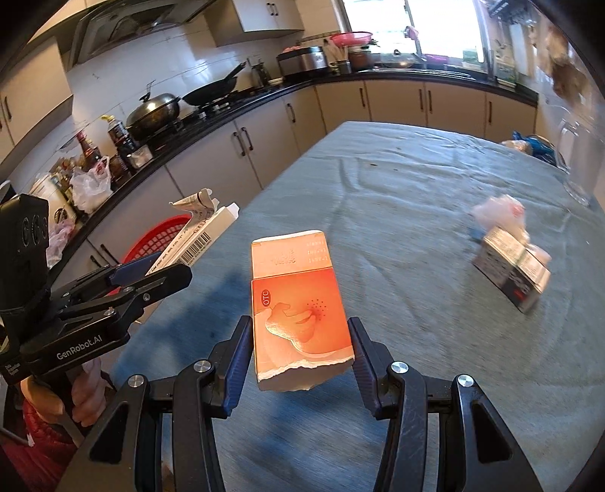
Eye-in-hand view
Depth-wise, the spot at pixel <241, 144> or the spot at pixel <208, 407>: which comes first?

The spot at pixel <208, 407>.

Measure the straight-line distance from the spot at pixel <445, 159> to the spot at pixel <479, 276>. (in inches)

~9.7 in.

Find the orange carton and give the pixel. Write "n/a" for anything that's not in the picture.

<299, 299>

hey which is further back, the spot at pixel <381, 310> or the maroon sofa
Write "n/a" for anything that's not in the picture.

n/a

